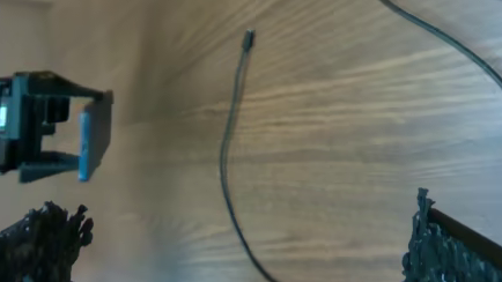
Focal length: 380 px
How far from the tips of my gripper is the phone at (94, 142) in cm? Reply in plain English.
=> Straight-line range from the fingertips to the phone at (94, 142): 33.0 cm.
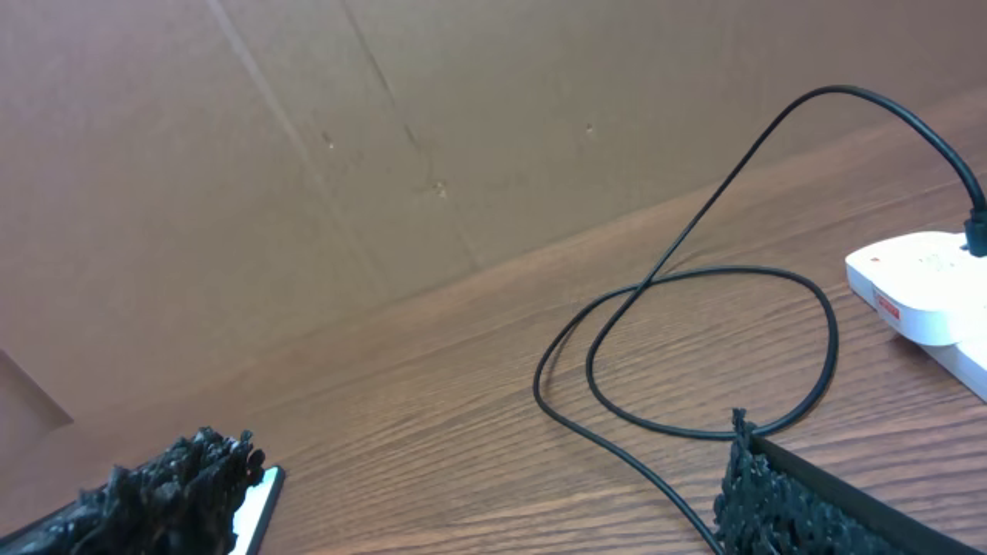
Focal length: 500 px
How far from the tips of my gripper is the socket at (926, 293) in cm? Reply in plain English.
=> Straight-line range from the fingertips to the socket at (926, 293): 26.9 cm.
